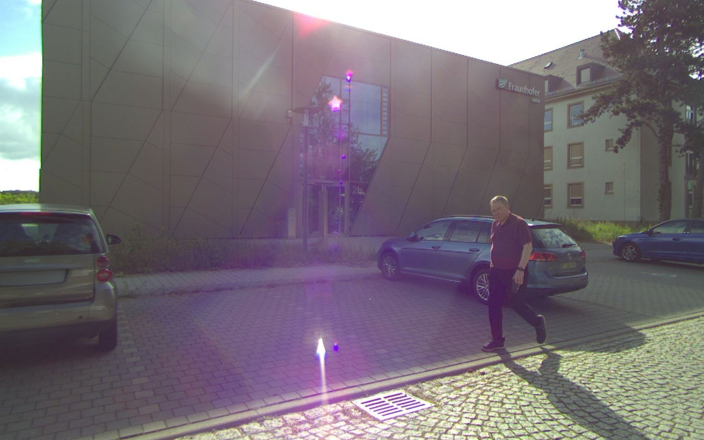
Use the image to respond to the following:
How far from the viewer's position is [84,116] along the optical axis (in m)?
15.5

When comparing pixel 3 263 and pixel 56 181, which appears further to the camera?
pixel 56 181

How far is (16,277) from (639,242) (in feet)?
53.4

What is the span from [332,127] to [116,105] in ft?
30.3

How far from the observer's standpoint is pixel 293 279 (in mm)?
9157

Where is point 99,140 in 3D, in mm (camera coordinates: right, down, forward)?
(-9225, -2796, 15740)

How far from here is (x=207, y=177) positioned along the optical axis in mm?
17817

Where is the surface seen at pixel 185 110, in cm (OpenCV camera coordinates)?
(-664, -421, 1730)

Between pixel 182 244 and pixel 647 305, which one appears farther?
pixel 182 244

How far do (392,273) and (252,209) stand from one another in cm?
1056

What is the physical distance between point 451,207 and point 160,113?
623 inches

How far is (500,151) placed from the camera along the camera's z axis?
2727cm

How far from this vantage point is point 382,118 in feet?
73.6

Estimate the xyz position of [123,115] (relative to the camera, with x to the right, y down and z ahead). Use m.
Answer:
(-8.53, -3.75, 16.15)

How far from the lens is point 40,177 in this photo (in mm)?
14823

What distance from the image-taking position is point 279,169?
1949cm

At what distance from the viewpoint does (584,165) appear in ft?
128

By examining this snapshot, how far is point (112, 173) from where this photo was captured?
16001mm

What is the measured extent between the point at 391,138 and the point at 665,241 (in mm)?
12602

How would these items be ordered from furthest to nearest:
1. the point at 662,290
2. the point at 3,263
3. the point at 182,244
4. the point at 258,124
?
the point at 258,124 > the point at 182,244 > the point at 662,290 > the point at 3,263

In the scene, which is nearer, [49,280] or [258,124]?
[49,280]

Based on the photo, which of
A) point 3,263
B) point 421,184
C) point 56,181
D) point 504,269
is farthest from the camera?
point 421,184

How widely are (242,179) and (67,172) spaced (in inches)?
250
